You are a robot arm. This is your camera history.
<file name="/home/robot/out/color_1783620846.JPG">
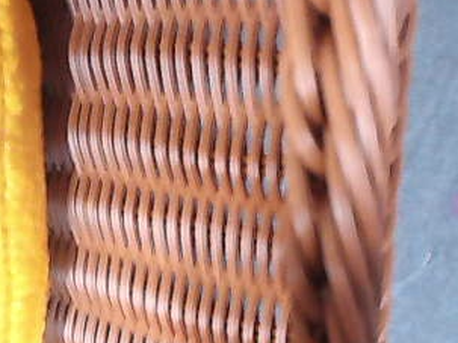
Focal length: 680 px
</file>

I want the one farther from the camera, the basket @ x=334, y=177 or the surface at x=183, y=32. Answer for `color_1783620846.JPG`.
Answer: The surface at x=183, y=32 is the more distant one.
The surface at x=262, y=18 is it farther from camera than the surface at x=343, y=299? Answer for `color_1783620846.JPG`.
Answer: Yes
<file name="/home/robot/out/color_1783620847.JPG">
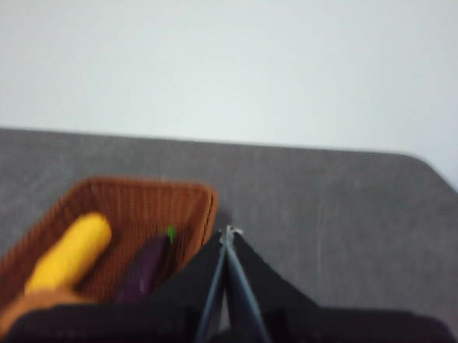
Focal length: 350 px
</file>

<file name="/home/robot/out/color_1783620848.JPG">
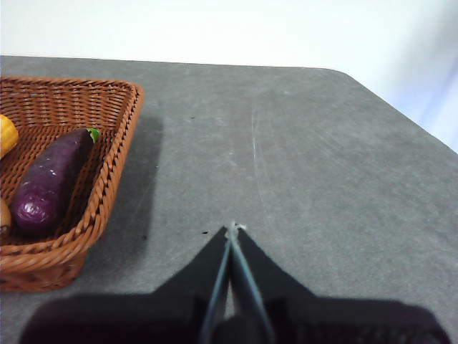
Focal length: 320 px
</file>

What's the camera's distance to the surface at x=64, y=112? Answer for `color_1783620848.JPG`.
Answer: The camera is 0.397 m from the surface at x=64, y=112.
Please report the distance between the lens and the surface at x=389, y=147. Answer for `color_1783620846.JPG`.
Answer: 0.093 m or so.
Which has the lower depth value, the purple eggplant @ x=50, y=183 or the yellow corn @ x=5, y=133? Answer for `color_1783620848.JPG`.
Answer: The purple eggplant is nearer.
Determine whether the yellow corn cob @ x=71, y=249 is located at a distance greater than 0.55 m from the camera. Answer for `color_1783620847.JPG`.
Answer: No
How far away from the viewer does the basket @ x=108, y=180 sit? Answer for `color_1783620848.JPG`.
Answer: Somewhere near 0.240 m.
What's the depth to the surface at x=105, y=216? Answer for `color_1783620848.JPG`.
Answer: The camera is 0.217 m from the surface at x=105, y=216.
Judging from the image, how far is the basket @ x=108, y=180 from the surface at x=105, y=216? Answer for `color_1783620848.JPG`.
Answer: Somewhere around 0.034 m.
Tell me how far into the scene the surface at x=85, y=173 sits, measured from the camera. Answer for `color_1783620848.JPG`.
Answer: About 0.338 m.
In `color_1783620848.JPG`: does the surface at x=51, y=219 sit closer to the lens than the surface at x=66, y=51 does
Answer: Yes
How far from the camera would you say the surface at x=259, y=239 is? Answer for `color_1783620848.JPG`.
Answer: 0.292 m from the camera.
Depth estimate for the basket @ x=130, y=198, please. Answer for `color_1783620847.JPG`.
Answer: Maybe 0.490 m.
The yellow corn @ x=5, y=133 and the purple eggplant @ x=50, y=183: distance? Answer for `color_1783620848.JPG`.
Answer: My estimate is 0.112 m.
